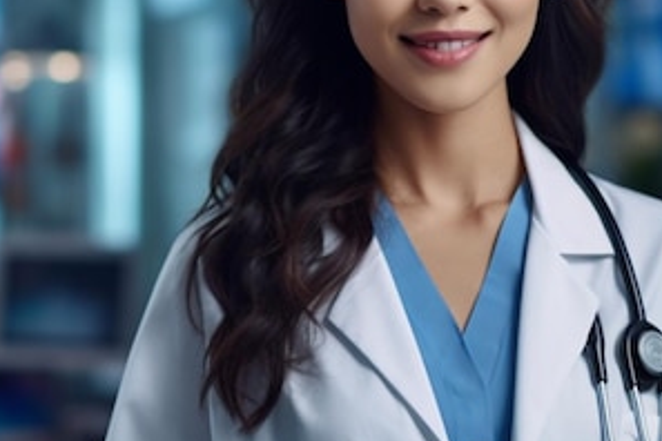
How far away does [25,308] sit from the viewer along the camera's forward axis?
5920 millimetres

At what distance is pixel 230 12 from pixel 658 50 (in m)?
2.25

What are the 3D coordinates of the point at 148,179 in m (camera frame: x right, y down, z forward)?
(-0.84, -0.19, 10.45)

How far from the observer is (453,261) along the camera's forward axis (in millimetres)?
1627

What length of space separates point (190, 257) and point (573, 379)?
0.29 m

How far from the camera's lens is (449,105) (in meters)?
1.56

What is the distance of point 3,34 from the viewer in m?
9.77

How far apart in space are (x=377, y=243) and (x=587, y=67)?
222mm

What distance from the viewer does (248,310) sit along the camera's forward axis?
1.57 meters

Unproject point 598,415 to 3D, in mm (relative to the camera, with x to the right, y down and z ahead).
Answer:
(181, 132, 1558)

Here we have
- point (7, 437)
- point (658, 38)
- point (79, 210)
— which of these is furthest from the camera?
point (79, 210)

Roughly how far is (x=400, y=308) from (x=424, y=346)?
3 cm

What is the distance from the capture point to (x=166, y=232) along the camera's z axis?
34.3ft

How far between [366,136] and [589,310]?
22 cm

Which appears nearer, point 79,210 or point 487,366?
point 487,366

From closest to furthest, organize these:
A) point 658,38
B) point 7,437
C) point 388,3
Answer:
1. point 388,3
2. point 7,437
3. point 658,38

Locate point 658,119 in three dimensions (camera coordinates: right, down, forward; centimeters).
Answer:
(125, -39, 873)

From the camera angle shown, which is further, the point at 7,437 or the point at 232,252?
the point at 7,437

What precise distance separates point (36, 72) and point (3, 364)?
4.67 m

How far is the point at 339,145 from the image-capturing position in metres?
1.66

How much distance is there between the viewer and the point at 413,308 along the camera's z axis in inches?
63.0

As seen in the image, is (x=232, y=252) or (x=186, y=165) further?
(x=186, y=165)

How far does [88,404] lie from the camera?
23.6ft
